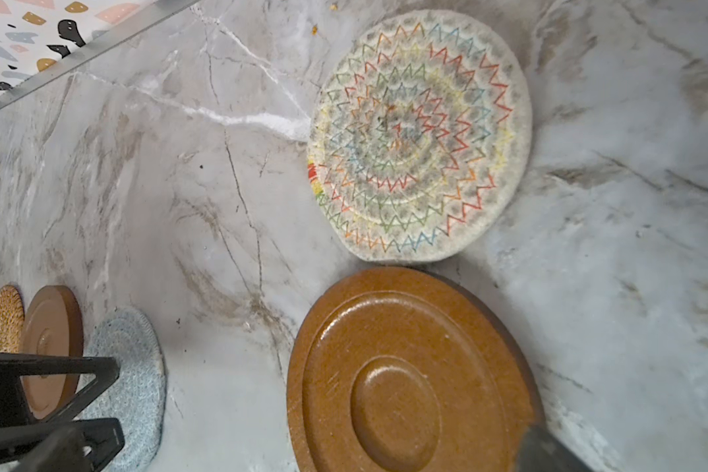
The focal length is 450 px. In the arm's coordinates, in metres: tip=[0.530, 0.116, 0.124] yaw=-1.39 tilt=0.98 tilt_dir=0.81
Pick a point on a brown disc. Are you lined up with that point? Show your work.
Brown disc: pixel (402, 416)
Where the gripper would land if it went straight down: (463, 398)
Gap right in the image ≈ -0.027 m
Gap up in the image ≈ -0.009 m
Image right, in the arm's axes = (cos(yaw), sin(yaw)) = (cos(-1.39), sin(-1.39)) = (0.180, -0.984)
Image up, in the arm's axes = (-sin(yaw), cos(yaw)) = (0.984, 0.180)
Move = gap right · image right + gap up · image up = -0.027 · (0.180, -0.984) + (-0.009) · (0.984, 0.180) = (-0.014, 0.025) m
Goal = tip + move = (0.530, 0.116) + (-0.014, 0.025) = (0.516, 0.141) m
Length of the move = √((-0.014)² + 0.025²) = 0.029 m
Lined up (within 0.02 m)? 0.029 ≥ 0.02, so no
